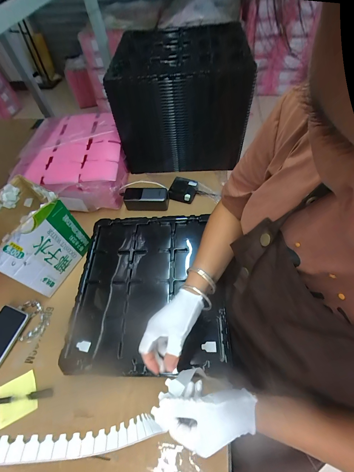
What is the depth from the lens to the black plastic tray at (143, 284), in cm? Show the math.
Edges: (60, 354), (229, 353)
Real size across the view ≈ 40.6 cm
Apparent size = √((229 - 60)² + (354 - 353)²) = 169 px
Focal length ≈ 220 px
Distance = focal length · real size / apparent size = 220 · 40.6 / 169 = 52.9 cm
